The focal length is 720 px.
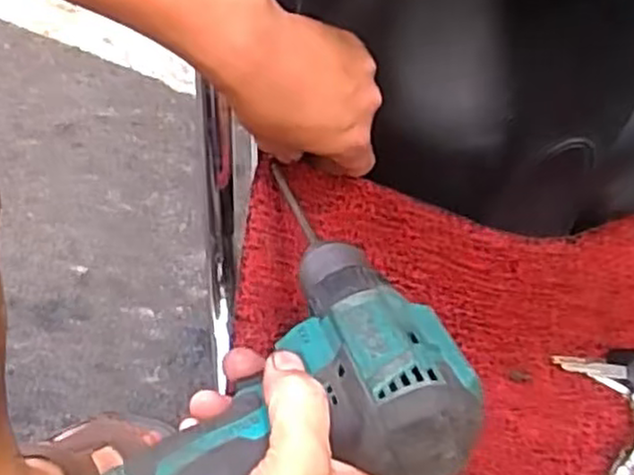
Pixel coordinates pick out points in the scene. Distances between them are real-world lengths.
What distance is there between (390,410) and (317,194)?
24.0 cm

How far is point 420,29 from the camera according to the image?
475 mm

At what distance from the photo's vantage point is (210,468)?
0.30m

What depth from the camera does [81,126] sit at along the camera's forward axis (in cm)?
107.8

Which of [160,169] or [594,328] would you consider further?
[160,169]

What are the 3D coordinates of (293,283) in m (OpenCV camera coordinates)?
(-0.017, 0.032, 0.495)

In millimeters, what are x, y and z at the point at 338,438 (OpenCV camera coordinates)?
(8, 86, 310)

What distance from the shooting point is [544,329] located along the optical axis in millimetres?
546

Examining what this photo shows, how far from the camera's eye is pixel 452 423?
0.982 ft

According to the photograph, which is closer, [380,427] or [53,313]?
[380,427]

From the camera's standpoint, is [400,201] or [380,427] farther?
[400,201]

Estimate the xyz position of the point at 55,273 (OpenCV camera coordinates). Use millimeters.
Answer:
(-341, 47, 896)

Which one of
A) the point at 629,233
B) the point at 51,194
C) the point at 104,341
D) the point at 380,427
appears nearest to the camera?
the point at 380,427

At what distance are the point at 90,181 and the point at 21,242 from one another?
148 mm

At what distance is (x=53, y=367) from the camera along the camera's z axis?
81.4 cm

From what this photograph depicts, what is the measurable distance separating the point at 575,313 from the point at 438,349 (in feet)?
0.87

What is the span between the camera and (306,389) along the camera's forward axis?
30.3cm

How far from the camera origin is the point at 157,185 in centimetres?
103.1

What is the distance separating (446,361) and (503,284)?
0.21m

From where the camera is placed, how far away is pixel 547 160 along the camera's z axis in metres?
0.47

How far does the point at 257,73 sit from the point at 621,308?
35.3 centimetres

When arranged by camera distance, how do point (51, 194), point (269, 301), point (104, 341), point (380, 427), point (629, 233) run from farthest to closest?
point (51, 194), point (104, 341), point (629, 233), point (269, 301), point (380, 427)

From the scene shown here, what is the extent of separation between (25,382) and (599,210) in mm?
619
